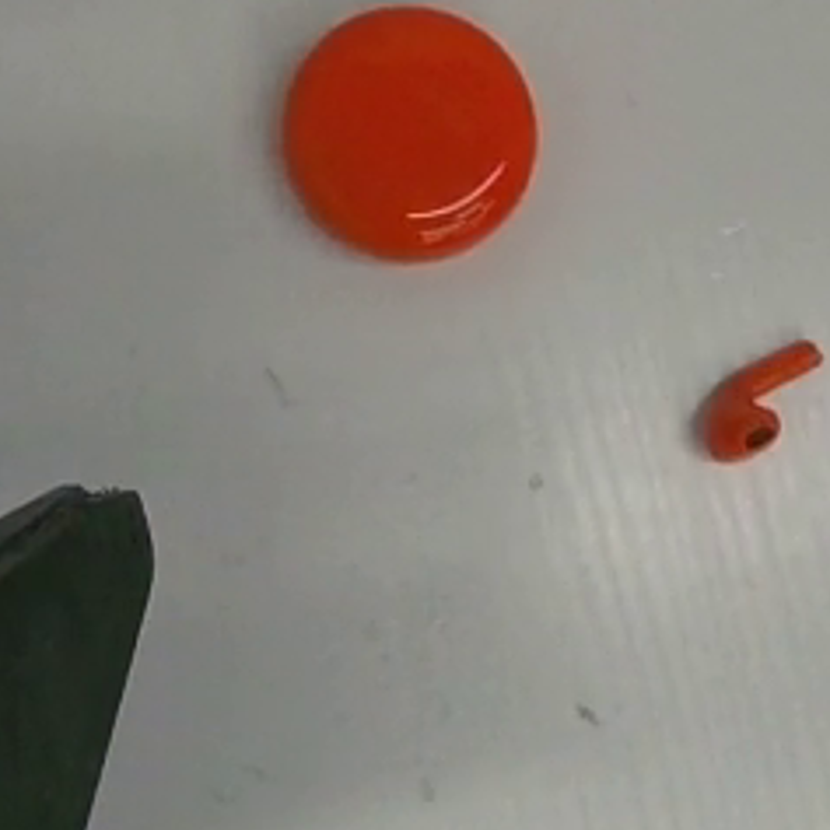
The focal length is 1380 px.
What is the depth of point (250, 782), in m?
0.264
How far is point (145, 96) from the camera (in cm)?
26.6
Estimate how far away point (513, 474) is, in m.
0.276
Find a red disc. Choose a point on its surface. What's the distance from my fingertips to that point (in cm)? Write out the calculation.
Where the fingertips would meet: at (531, 520), depth: about 14.9 cm
Red disc: at (407, 131), depth: about 25.7 cm
Forward = object depth - fingertip depth = 25.7 - 14.9 = 10.8 cm
Right of the fingertips: about -2.3 cm
Down from the fingertips: about -6.0 cm
Distance = sqrt(forward^2 + right^2 + down^2) = sqrt(10.8^2 + (-2.3)^2 + (-6.0)^2) = 12.6 cm
